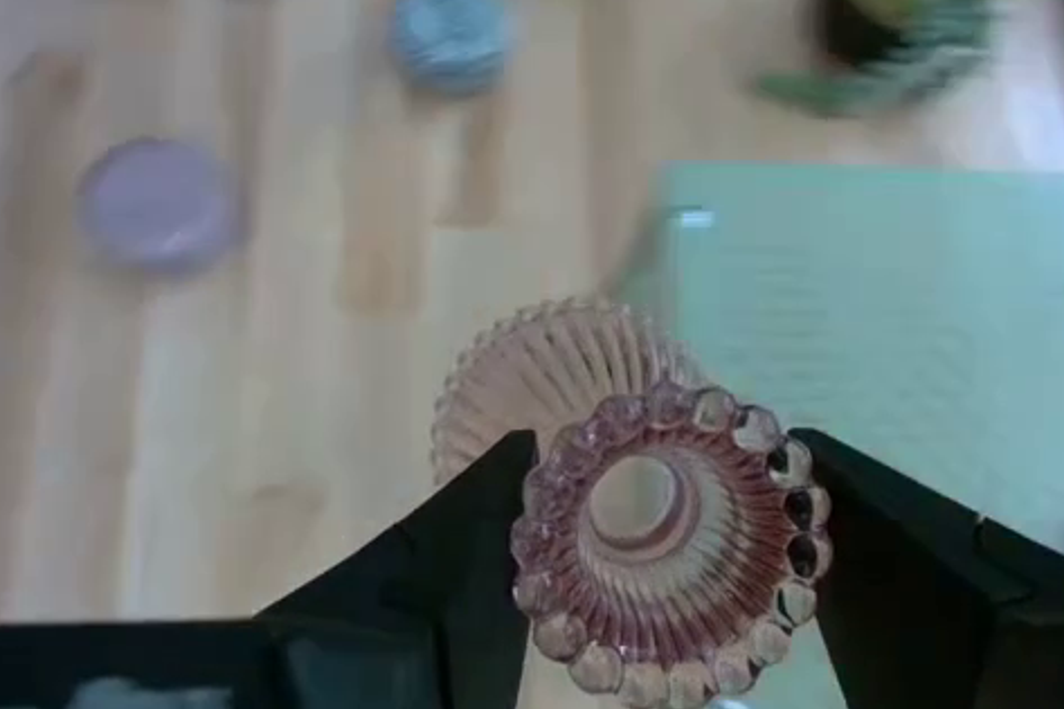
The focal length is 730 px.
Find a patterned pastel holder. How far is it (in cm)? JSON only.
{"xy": [669, 539], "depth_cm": 9.6}
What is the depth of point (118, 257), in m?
0.34
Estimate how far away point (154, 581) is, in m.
0.34
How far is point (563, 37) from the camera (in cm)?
44.4
